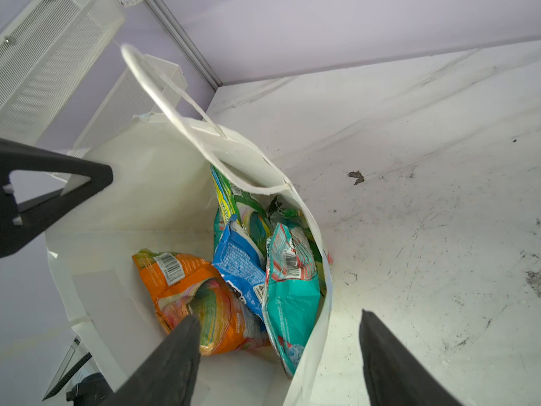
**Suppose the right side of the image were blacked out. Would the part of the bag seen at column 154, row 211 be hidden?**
no

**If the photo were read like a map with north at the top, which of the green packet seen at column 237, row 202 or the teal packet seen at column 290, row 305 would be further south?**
the teal packet

